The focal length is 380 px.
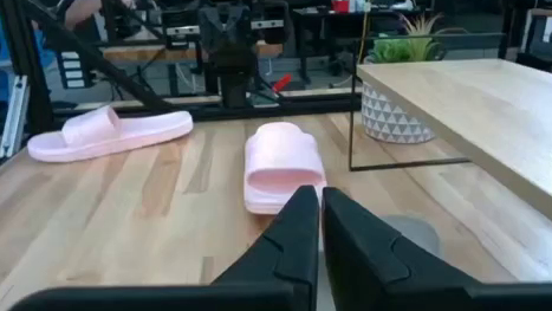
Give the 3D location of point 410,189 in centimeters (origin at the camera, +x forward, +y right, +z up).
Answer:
(48.6, 17.2, -4.3)

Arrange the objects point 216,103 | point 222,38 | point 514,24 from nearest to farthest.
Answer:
point 222,38
point 216,103
point 514,24

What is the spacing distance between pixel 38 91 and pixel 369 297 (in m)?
0.79

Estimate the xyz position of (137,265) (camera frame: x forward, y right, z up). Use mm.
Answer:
(378, -131, -104)

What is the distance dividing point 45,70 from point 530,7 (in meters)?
4.22

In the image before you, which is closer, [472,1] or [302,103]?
[302,103]

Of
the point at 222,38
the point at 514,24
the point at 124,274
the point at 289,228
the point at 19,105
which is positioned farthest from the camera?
the point at 514,24

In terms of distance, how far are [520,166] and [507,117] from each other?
0.09 meters

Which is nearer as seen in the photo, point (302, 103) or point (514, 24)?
point (302, 103)

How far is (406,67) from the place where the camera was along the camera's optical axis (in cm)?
45.4

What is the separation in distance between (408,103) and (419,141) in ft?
0.98

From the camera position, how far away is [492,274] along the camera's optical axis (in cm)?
34.7

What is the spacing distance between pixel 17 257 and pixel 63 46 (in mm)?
432

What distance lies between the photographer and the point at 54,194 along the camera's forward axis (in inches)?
20.19

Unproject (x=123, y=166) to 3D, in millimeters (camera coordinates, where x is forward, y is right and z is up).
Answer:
(584, -226, -15)

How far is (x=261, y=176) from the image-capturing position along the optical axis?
0.45 metres

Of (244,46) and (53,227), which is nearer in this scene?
(53,227)

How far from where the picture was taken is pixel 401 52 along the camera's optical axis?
0.59 m

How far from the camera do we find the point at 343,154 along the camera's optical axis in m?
0.59

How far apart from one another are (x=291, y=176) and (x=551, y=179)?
0.29 m

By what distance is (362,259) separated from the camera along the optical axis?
0.07 meters

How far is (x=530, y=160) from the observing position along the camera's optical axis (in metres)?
0.22

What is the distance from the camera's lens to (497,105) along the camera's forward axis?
1.033 feet
